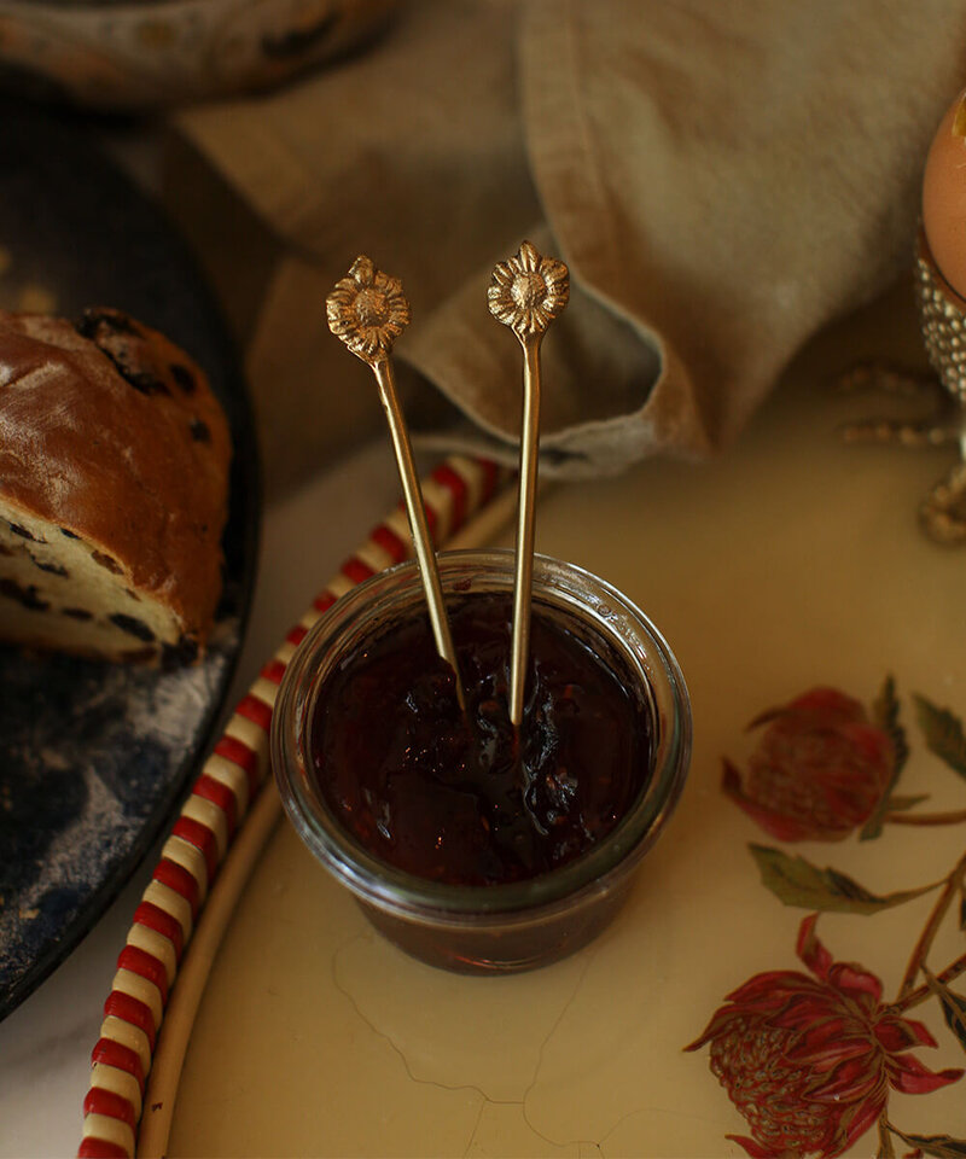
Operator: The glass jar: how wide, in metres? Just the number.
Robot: 0.075
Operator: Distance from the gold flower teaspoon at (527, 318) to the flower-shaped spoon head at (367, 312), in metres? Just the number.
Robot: 0.027
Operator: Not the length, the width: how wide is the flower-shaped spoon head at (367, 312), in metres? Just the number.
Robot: 0.014
